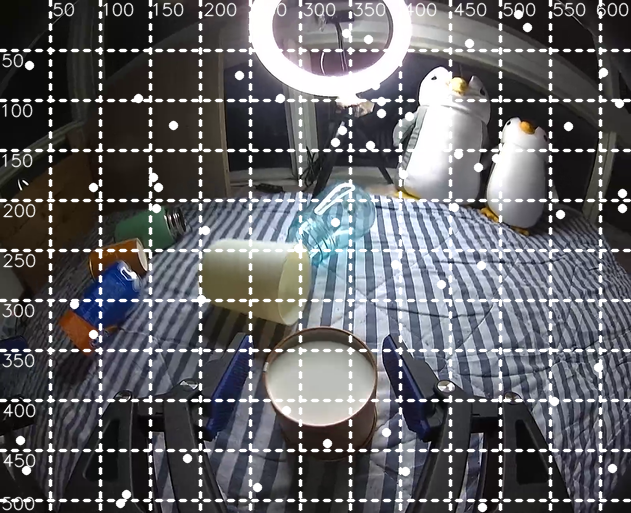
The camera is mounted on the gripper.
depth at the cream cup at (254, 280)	197 millimetres
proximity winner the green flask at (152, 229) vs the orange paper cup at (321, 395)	the orange paper cup
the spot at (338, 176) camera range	531 millimetres
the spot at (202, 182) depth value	464 millimetres
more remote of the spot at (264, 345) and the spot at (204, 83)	the spot at (204, 83)
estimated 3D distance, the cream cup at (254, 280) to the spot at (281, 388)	110 millimetres
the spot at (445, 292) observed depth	245 millimetres
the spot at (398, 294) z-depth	251 millimetres
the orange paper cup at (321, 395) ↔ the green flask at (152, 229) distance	371 millimetres
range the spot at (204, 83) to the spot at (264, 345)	510 millimetres
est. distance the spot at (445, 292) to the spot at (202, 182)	501 millimetres
